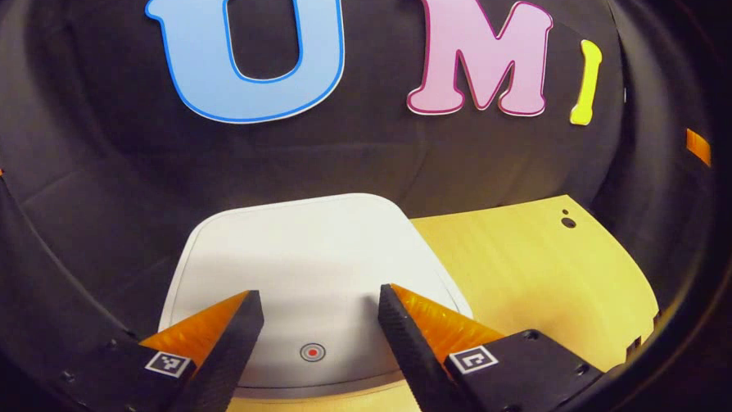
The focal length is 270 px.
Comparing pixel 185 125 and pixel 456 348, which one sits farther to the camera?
pixel 185 125

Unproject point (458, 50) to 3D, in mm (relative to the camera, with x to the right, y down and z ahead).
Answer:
(177, -296, 362)

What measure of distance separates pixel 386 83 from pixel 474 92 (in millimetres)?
179

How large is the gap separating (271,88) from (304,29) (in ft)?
0.392

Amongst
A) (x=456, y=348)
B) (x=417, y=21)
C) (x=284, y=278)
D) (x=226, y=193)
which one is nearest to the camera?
(x=456, y=348)

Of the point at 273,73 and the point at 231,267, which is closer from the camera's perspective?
the point at 231,267

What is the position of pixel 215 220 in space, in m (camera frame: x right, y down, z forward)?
(-0.156, 0.021, 0.243)

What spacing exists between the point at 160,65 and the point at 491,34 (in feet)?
1.901

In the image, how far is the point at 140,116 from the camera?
0.310m

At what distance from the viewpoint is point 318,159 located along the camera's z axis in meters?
0.477

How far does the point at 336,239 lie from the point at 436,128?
36.5 centimetres

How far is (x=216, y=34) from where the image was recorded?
0.257 metres

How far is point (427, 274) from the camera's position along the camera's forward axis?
198 millimetres

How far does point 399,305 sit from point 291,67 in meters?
0.383

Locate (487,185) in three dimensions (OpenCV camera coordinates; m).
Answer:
(0.327, -0.054, 0.647)

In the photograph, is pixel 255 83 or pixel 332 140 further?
pixel 332 140

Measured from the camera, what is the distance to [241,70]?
0.313 m

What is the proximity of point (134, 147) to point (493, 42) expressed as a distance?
2.400ft

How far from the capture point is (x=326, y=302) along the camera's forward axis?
17.5 centimetres

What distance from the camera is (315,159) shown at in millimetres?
475

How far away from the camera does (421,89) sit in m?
0.414

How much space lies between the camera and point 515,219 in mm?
700

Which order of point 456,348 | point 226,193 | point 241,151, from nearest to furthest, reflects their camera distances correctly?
point 456,348, point 241,151, point 226,193
